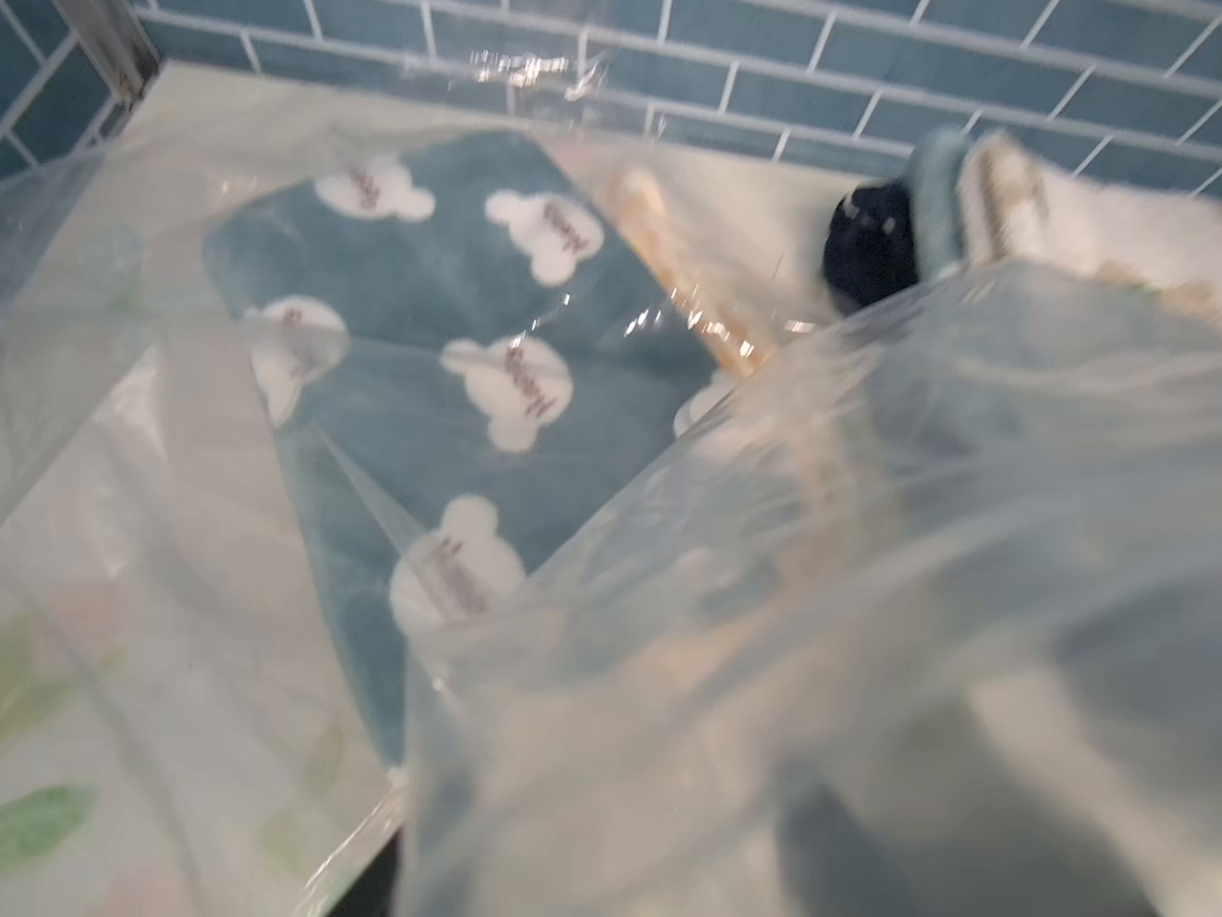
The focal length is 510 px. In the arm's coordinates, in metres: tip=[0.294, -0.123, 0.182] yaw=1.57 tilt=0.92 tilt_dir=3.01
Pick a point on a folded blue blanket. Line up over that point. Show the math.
Folded blue blanket: pixel (447, 318)
Going straight down, the gripper lands at: (568, 758)
Gap right in the image ≈ -0.083 m
Gap up in the image ≈ 0.219 m
Image right, in the arm's axes = (cos(yaw), sin(yaw)) = (cos(1.57), sin(1.57)) = (0.001, 1.000)
Image up, in the arm's axes = (-sin(yaw), cos(yaw)) = (-1.000, 0.001)
Move = gap right × image right + gap up × image up = -0.083 × (0.001, 1.000) + 0.219 × (-1.000, 0.001) = (-0.219, -0.083) m
Goal = tip + move = (0.294, -0.123) + (-0.219, -0.083) = (0.075, -0.206) m
Distance to move = √((-0.219)² + (-0.083)²) = 0.234 m
Lined up before moving (within 0.02 m)? 0.234 ≥ 0.02, so no
